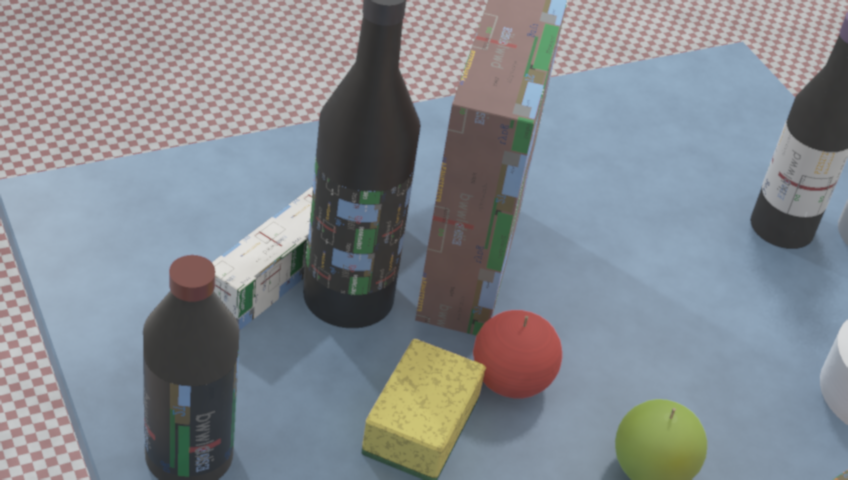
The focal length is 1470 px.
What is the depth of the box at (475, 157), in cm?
108.1
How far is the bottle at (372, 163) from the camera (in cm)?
110.2
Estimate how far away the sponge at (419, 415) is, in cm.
113.7
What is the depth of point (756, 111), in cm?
147.3
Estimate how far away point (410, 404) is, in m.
1.091
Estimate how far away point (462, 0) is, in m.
2.720
